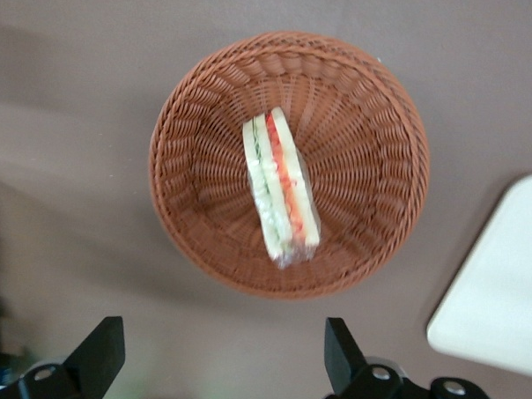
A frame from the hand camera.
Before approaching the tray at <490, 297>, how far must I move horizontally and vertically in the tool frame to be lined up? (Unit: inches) The in-plane displacement from the gripper axis to the tray at <490, 297> amounts to 12.9 inches right and 4.2 inches down.
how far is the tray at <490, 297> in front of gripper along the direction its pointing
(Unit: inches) Approximately 10.6 inches.
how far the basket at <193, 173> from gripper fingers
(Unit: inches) My estimate: 10.9 inches.
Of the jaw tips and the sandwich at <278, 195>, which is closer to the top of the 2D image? The sandwich at <278, 195> is closer to the top edge than the jaw tips.
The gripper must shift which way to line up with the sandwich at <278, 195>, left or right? That's right.
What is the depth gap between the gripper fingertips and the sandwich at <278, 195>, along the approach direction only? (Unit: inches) Around 6.3 inches forward.
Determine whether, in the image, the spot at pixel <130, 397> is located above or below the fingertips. In the image, the spot at pixel <130, 397> is below the fingertips.
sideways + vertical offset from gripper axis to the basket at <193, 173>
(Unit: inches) The gripper should go 2.3 inches left and 2.3 inches up.
